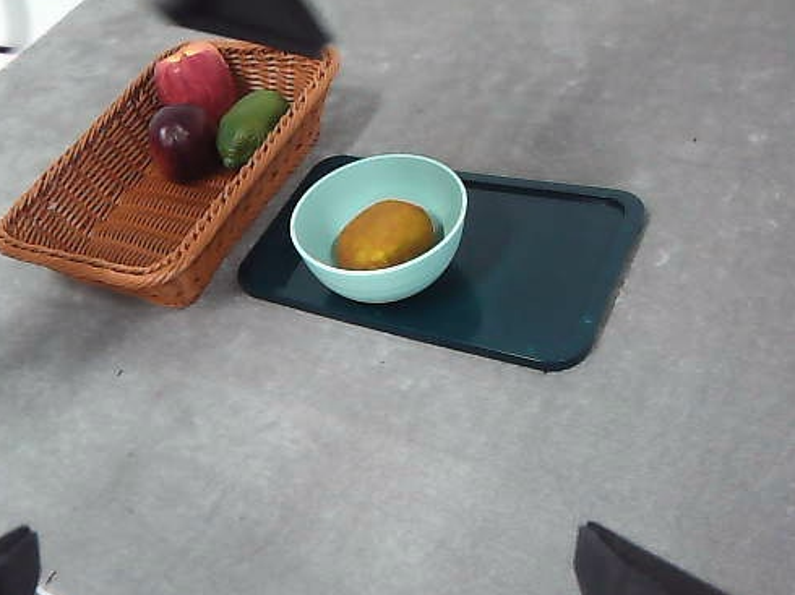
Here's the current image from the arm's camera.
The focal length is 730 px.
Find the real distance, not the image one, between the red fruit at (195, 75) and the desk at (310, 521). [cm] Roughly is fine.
roughly 42 cm
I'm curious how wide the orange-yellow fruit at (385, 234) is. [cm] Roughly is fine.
roughly 7 cm
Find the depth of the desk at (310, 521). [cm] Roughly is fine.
roughly 43 cm
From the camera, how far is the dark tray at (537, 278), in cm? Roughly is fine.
roughly 50 cm
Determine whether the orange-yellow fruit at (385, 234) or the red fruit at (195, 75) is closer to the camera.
the orange-yellow fruit
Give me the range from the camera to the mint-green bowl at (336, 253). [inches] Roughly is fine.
roughly 21 in
